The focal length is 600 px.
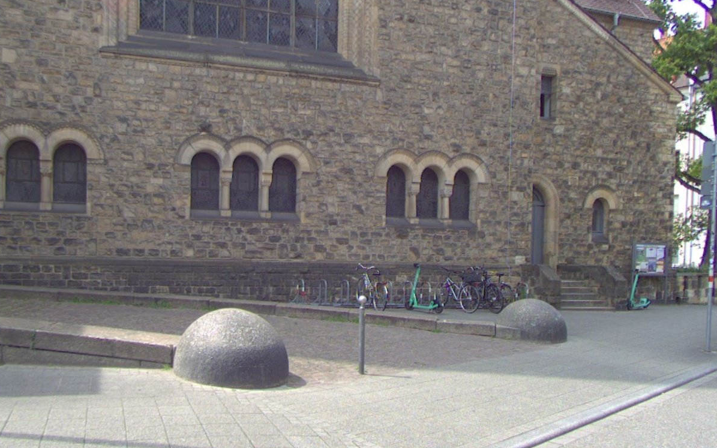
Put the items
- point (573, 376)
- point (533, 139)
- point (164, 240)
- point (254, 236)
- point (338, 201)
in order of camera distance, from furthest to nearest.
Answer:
point (533, 139), point (338, 201), point (254, 236), point (164, 240), point (573, 376)

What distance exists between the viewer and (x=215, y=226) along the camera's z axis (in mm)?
14446

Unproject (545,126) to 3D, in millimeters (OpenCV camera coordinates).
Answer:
(5724, -2882, 19901)

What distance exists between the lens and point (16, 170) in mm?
12991

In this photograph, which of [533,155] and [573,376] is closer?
[573,376]

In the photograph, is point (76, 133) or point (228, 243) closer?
point (76, 133)

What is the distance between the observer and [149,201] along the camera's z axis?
13.8 m

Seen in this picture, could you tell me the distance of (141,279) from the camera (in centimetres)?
1357

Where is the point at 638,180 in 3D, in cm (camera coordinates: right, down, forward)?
(903, -129, 2116)

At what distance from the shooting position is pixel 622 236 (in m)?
20.9

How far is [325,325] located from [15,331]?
18.2 ft

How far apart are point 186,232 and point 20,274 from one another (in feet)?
12.7

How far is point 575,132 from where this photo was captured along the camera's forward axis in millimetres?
20230

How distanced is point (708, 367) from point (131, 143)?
39.2 ft

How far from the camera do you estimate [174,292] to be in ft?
45.6

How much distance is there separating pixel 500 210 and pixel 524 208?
0.80m

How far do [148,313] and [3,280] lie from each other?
4561 millimetres

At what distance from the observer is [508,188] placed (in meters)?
18.0

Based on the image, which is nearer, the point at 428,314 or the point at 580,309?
the point at 428,314

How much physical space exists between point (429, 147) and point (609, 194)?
739cm

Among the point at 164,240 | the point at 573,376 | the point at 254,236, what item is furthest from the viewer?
the point at 254,236

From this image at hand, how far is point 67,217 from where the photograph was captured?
13047 mm

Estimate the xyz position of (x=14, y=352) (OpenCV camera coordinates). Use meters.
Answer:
(-3.85, 1.38, 6.15)
